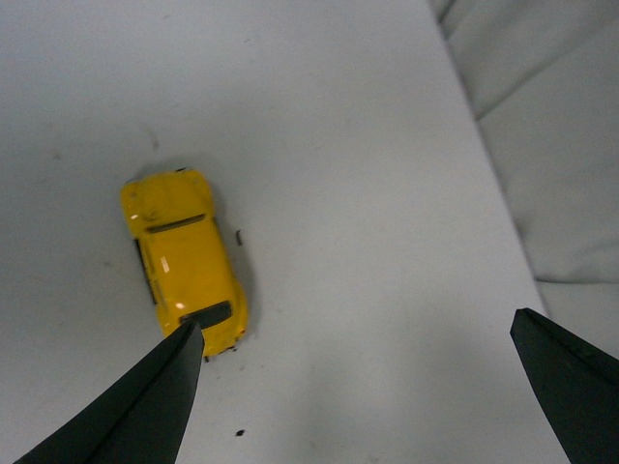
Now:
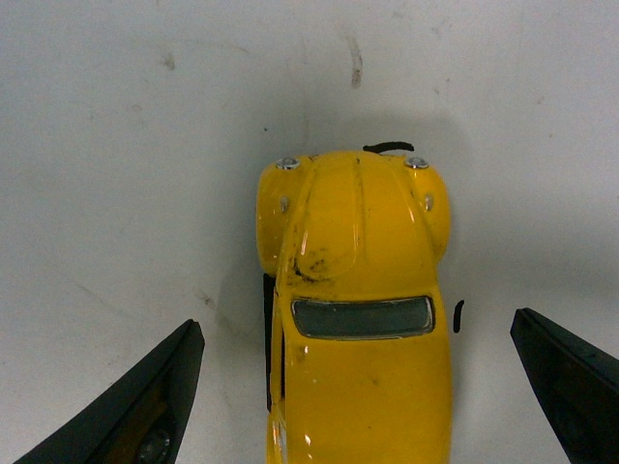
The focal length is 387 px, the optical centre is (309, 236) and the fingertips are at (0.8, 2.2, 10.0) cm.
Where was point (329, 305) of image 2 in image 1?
[161, 225]
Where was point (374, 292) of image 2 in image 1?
[179, 217]
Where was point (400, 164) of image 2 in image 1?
[181, 172]
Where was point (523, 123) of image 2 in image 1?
[239, 147]
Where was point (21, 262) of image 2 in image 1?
out of view
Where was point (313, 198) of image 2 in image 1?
[145, 190]
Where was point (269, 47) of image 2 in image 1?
[109, 141]
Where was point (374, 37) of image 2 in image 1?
[158, 127]
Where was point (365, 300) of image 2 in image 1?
[176, 221]
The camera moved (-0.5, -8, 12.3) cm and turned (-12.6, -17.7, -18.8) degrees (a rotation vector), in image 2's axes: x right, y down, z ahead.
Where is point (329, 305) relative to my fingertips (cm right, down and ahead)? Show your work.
Match in image 1: (161, 225)
Lens distortion: small
Corrected for the turn = (161, 225) rotated by (12.6, 17.7, 18.8) degrees = (307, 115)
Shift in y = 115 − 305 = -190 px
Pixels from centre = 115 − 236 = -121 px
Depth = (focal length × move down − pixels from centre × move ahead) / shift = (387 × (-8) − (-121) × 12.3) / (-190) = (-3096 − (-1488.3)) / (-190) = -1607.7 / (-190) = 8.5 cm
Right of the camera = (x − centre x) × depth / focal length = (329 − 309) × 8.5 / 387 = 0.4 cm
Down from the camera = (y − centre y) × depth / focal length = (305 − 236) × 8.5 / 387 = 1.5 cm
Offset = (right, down, depth) − fingertips = (0.4, 1.5, 8.5) − (0.8, 2.2, 10.0) = (-0.4, -0.7, -1.5) cm
Between the fingers? maybe
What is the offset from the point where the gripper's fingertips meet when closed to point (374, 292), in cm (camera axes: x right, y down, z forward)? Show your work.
Match in image 1: (179, 217)
Lens distortion: small
Corrected for the turn = (179, 217) rotated by (12.6, 17.7, 18.8) degrees = (325, 111)
Shift in y = 111 − 292 = -181 px
Pixels from centre = 111 − 236 = -125 px
Depth = (focal length × move down − pixels from centre × move ahead) / shift = (387 × (-8) − (-125) × 12.3) / (-181) = (-3096 − (-1537.5)) / (-181) = -1558.5 / (-181) = 8.6 cm
Right of the camera = (x − centre x) × depth / focal length = (374 − 309) × 8.6 / 387 = 1.4 cm
Down from the camera = (y − centre y) × depth / focal length = (292 − 236) × 8.6 / 387 = 1.2 cm
Offset = (right, down, depth) − fingertips = (1.4, 1.2, 8.6) − (0.8, 2.2, 10.0) = (0.6, -1.0, -1.4) cm
Between the fingers? maybe
